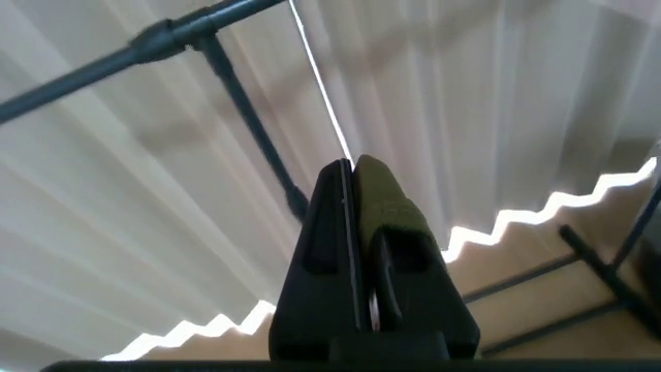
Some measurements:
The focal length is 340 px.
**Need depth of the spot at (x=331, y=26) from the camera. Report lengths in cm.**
The spot at (x=331, y=26) sits about 61.5 centimeters away.

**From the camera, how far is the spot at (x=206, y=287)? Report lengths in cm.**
The spot at (x=206, y=287) sits about 116.2 centimeters away.

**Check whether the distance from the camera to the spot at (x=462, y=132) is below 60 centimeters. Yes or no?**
No

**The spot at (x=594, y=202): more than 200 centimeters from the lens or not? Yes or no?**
No

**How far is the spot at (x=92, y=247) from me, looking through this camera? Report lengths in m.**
Roughly 0.916 meters.

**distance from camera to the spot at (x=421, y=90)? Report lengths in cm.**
73.7 centimeters or so.

